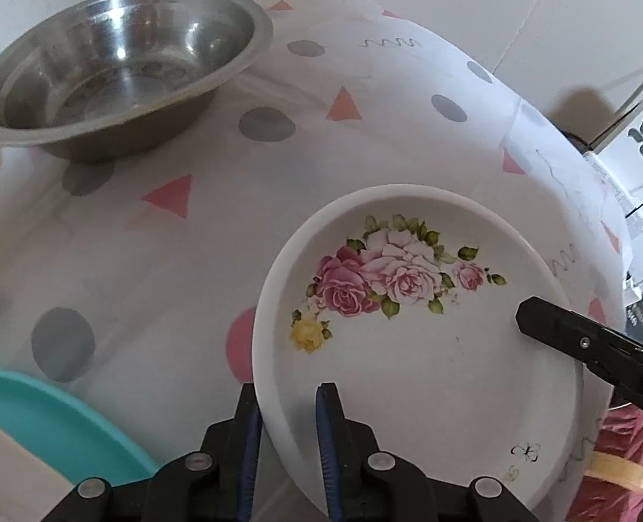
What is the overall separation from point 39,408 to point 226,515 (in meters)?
0.101

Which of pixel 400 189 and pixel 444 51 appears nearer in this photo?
pixel 400 189

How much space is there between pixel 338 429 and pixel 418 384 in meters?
0.065

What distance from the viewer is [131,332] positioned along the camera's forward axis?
4.89 inches

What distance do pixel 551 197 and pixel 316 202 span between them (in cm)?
19.6

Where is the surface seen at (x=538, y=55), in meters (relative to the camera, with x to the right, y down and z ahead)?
(0.508, -0.485, 0.595)

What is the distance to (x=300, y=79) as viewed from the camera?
0.216 meters

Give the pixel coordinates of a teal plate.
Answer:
(50, 428)

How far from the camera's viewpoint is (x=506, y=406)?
141 mm

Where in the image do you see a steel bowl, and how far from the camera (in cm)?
(118, 68), 19.2 cm

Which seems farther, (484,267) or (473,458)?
(484,267)

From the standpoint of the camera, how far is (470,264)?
0.539 feet

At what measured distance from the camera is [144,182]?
0.156 m

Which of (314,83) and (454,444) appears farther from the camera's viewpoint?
(314,83)

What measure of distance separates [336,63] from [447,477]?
267 mm

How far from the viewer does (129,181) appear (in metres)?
0.154

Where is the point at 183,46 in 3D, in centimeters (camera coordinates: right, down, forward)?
(-8.9, -15.1, 19.5)

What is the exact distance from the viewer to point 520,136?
0.259 metres

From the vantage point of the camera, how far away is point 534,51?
0.592m
